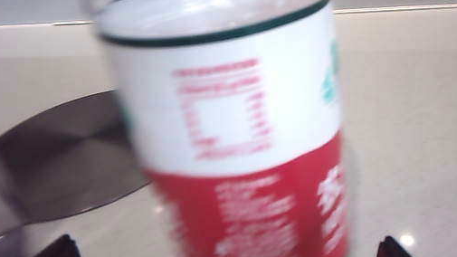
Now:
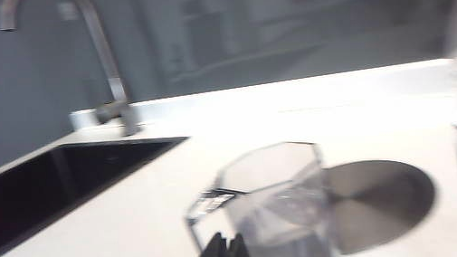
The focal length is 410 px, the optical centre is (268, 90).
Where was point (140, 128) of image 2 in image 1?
out of view
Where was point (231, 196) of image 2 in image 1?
out of view
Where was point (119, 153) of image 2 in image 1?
out of view
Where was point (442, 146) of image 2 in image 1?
hidden
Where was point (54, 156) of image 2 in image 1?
out of view
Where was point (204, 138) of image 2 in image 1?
out of view
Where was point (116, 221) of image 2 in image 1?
out of view
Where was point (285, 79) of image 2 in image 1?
out of view
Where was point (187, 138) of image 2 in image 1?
out of view
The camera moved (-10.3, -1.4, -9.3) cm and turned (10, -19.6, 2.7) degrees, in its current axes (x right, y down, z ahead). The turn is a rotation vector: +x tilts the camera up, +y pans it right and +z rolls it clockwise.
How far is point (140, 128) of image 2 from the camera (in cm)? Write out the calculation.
Match in image 1: out of view, so can't triangulate
Estimated depth ≈ 100.8 cm
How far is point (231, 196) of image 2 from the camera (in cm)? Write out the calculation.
Match in image 1: out of view, so can't triangulate
Estimated depth ≈ 27.2 cm
